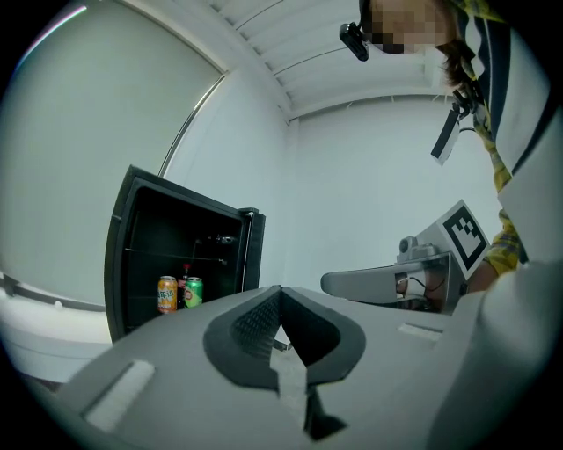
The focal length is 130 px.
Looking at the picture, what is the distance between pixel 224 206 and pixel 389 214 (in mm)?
1179

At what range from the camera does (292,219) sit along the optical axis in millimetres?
1312

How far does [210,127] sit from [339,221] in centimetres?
120.3

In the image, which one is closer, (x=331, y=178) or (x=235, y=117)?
(x=235, y=117)

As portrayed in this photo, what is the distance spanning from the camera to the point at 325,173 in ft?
4.14

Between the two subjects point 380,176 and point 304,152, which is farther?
point 304,152

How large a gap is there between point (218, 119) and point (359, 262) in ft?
4.89

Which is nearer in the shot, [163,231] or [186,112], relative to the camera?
[163,231]

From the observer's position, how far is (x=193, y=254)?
19.01 inches

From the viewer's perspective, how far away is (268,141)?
122.5 centimetres

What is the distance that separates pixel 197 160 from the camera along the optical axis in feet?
2.10

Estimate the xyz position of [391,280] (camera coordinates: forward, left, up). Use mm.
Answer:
(99, -103, -55)

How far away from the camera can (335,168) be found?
1.23 metres

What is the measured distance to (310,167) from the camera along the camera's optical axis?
4.453 feet

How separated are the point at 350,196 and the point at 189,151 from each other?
4.072 ft

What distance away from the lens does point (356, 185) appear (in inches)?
43.36

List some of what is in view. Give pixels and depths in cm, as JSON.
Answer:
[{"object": "fridge", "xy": [177, 264], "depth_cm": 42.2}]

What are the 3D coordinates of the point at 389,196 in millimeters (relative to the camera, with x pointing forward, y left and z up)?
(949, -904, 221)
